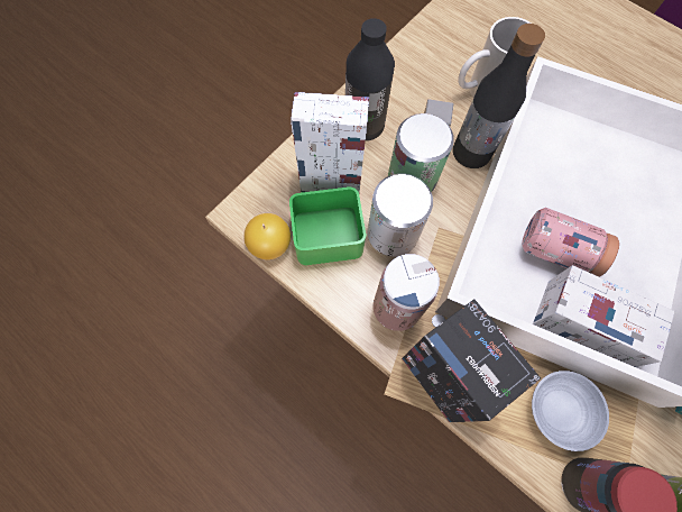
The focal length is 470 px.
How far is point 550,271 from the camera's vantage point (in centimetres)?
65.6

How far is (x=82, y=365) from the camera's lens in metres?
1.420

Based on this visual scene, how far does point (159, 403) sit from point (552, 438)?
1156mm

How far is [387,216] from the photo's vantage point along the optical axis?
1.852ft

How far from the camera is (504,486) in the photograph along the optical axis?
4.349 ft

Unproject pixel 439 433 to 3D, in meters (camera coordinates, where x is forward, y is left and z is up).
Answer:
(1.370, -0.284, -0.515)

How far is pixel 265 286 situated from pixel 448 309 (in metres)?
0.985

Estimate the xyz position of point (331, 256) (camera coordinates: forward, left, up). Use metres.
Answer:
(0.638, 0.013, -0.001)

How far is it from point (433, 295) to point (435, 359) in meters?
0.071

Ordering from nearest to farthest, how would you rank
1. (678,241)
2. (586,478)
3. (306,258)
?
(586,478)
(306,258)
(678,241)

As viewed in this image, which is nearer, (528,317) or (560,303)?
(560,303)

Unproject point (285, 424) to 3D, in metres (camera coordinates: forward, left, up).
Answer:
(1.372, 0.162, -0.491)

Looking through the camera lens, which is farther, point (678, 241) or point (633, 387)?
point (678, 241)

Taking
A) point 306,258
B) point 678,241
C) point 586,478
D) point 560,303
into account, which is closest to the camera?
point 586,478

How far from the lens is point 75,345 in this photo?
4.725 feet

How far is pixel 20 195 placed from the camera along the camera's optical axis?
1.610 meters

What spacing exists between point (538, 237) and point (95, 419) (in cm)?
133.0

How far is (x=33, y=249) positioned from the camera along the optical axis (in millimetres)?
1544

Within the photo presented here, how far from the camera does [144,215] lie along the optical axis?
1.592 meters

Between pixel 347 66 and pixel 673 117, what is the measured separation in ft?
1.559

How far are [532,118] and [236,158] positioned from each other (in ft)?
3.789

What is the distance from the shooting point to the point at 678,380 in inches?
22.40

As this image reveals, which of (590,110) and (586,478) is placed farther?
(590,110)
